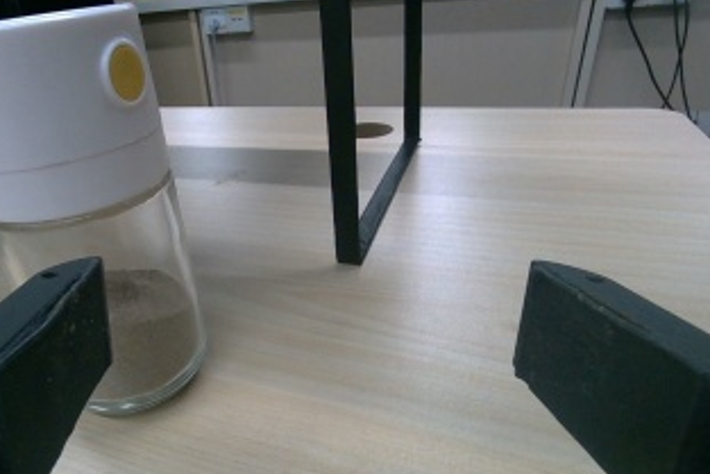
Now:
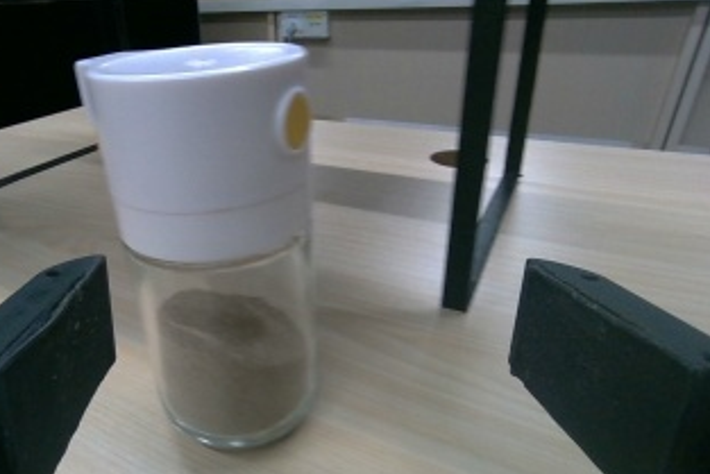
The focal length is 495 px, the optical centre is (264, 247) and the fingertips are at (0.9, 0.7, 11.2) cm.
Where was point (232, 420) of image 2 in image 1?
[118, 382]
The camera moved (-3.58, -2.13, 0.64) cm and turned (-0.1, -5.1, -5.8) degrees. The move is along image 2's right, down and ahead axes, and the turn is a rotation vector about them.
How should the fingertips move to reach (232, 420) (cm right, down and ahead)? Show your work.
In image 1: (118, 382)
Lens distortion: small
Without the rotation = (118, 382) rotated by (0.1, 5.1, 5.8) degrees = (152, 365)
Disparity in x = 152 - 232 = -80 px
Pixels from centre = 152 - 264 = -112 px
Depth = (focal length × move right - pixels from centre × move ahead) / disparity = (495 × (-3.58) - (-112) × 0.64) / (-80) = (-1772.1 - (-71.68)) / (-80) = -1700.42 / (-80) = 21.3 cm
Right of the camera = (x - centre x) × depth / focal length = (232 - 264) × 21.3 / 495 = -1.4 cm
Down from the camera = (y - centre y) × depth / focal length = (420 - 247) × 21.3 / 495 = 7.4 cm
Offset = (right, down, depth) - fingertips = (-1.4, 7.4, 21.3) - (0.9, 0.7, 11.2) = (-2.3, 6.7, 10.1) cm
Between the fingers? no
